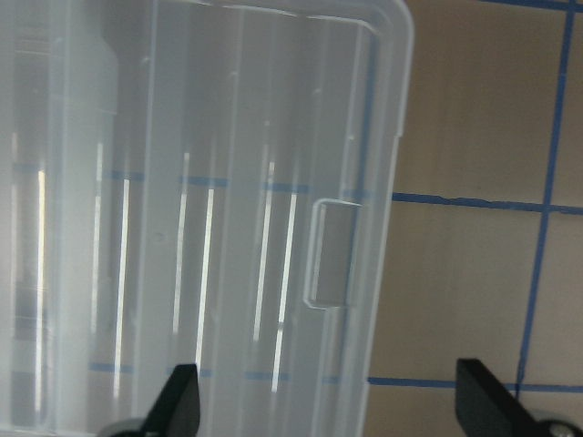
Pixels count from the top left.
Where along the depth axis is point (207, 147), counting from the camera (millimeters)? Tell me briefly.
The picture puts point (207, 147) at a depth of 492mm.
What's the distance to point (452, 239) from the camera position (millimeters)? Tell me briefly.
The range from the camera to point (452, 239) is 522mm.
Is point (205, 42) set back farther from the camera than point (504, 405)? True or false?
True.
